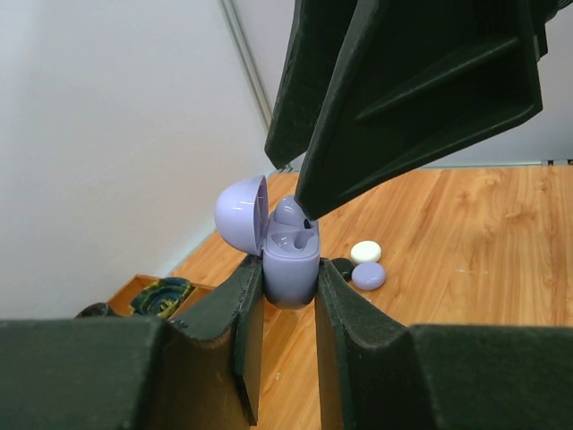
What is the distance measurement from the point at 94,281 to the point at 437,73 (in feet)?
2.22

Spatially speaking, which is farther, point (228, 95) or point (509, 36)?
point (228, 95)

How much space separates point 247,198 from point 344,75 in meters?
0.05

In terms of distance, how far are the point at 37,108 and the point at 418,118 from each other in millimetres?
630

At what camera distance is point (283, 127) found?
16.5 centimetres

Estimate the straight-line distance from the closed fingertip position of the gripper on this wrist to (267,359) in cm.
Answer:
33.6

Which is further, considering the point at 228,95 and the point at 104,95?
the point at 228,95

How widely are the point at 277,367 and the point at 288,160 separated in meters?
0.35

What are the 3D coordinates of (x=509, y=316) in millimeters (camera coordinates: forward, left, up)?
(407, -256, -116)

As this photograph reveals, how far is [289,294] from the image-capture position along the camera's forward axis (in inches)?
4.67

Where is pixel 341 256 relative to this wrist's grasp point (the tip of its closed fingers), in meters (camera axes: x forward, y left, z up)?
(0.445, -0.085, -0.047)

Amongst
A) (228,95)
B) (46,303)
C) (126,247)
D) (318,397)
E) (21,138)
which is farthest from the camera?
(228,95)

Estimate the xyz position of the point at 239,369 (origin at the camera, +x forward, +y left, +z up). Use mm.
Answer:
(75, 11, -33)

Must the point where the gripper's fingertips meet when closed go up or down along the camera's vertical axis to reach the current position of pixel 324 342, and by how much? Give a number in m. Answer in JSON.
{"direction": "down", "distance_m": 0.017}

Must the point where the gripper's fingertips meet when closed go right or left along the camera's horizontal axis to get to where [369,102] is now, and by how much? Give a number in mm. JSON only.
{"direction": "right", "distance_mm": 24}

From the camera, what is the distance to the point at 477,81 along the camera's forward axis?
0.360ft

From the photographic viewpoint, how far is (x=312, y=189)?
0.12 meters

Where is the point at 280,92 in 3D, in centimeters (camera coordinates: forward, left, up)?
(16.0, 0.5, 5.7)

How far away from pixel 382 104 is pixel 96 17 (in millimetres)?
696

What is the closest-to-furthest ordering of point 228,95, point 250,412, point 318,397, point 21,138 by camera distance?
1. point 250,412
2. point 318,397
3. point 21,138
4. point 228,95

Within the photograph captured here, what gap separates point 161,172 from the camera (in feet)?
2.39

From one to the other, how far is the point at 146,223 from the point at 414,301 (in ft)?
1.72

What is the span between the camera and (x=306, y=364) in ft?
1.45

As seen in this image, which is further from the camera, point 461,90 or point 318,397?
point 318,397

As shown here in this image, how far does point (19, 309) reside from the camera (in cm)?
53.5

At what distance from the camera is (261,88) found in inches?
36.81

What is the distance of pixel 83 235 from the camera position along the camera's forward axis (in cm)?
60.6
